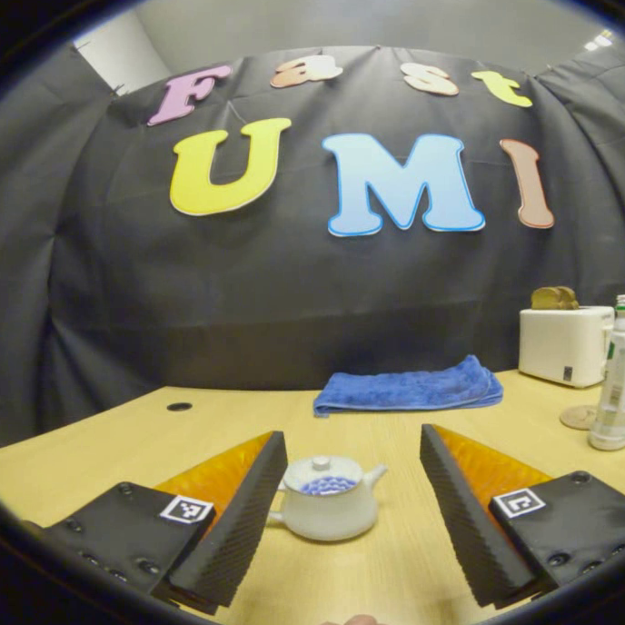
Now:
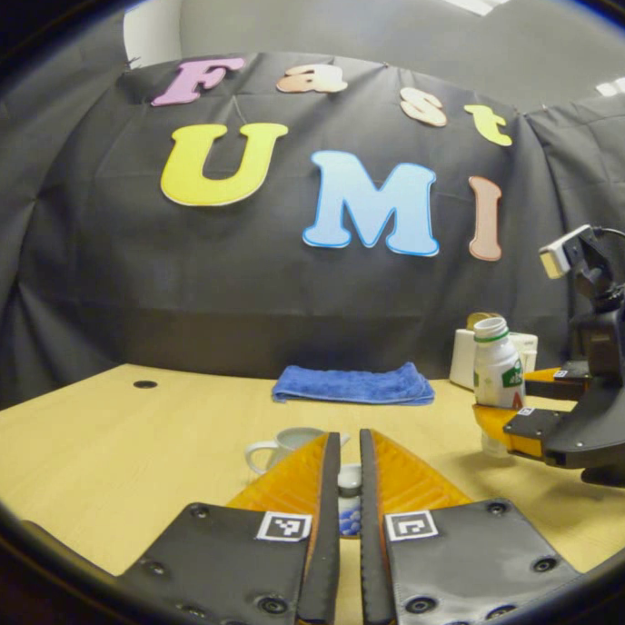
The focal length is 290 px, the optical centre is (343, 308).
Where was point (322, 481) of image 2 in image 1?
on the gripper
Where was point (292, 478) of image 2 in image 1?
on the gripper
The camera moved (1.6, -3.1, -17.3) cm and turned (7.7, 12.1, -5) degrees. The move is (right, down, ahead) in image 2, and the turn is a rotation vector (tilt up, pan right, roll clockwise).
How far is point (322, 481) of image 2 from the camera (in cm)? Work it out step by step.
Same point in image 1: it moves with the camera, so can't triangulate
Estimated depth ≈ 9.0 cm
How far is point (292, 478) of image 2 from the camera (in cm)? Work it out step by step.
Same point in image 1: it moves with the camera, so can't triangulate
Estimated depth ≈ 9.3 cm
